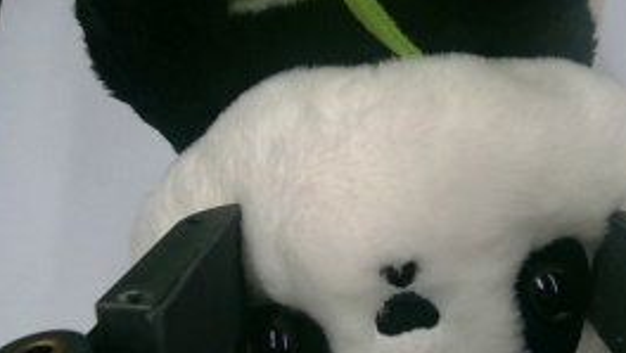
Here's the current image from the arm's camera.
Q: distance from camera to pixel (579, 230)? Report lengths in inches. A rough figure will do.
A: 3 in
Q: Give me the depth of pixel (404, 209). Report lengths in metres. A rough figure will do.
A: 0.08 m
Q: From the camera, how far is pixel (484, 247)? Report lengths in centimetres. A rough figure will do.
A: 8 cm
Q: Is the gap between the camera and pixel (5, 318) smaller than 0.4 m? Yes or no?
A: yes
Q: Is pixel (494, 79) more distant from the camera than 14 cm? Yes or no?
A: no
